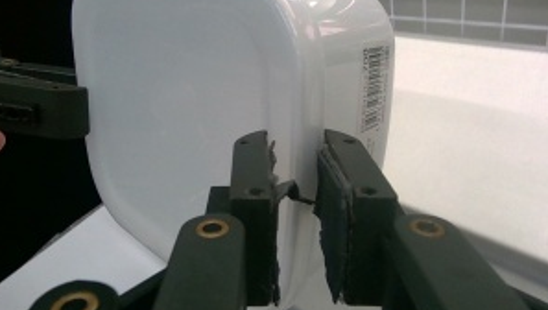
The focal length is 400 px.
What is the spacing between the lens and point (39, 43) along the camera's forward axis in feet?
3.32

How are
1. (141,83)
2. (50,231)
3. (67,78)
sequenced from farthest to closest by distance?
(50,231)
(67,78)
(141,83)

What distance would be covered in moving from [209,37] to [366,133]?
65mm

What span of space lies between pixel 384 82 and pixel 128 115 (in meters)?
0.11

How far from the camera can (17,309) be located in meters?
0.45

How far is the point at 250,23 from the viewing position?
0.11 meters

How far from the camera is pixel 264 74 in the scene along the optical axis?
112 mm

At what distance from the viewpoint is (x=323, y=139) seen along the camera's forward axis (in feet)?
0.35

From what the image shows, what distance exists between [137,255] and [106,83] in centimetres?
33.7

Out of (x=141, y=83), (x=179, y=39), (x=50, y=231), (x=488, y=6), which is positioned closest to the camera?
(x=179, y=39)

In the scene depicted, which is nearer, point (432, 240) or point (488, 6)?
point (432, 240)

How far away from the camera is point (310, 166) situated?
0.11 m

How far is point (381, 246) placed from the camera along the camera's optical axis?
0.250ft

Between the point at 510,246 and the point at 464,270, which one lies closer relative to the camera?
the point at 464,270

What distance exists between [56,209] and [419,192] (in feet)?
4.14

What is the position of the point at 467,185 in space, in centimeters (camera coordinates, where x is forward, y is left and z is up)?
(17.8, -8.4, -1.3)

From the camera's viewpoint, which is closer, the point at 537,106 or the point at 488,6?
the point at 537,106

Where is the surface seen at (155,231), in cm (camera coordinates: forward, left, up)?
(18.9, 5.6, -3.6)

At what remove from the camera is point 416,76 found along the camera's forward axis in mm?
254

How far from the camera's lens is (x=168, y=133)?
16.5 centimetres

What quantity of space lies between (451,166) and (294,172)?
4.34 inches

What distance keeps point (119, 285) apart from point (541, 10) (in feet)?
5.64

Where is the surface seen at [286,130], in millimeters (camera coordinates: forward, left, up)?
(108, -3, 7)
